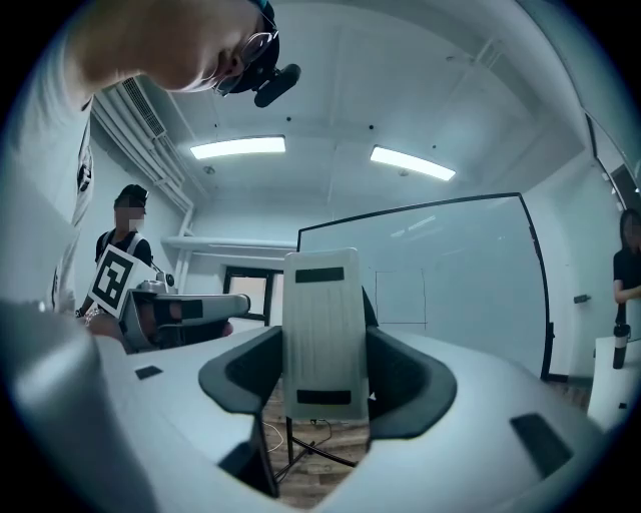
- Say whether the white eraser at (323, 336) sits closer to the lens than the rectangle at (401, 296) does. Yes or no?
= yes
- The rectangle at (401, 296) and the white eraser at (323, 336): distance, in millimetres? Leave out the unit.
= 577
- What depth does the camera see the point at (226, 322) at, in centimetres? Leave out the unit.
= 14.9
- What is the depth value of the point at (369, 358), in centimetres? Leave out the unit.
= 7.6
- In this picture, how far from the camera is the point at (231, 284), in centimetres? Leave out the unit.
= 257.4
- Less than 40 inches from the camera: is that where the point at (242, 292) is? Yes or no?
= no
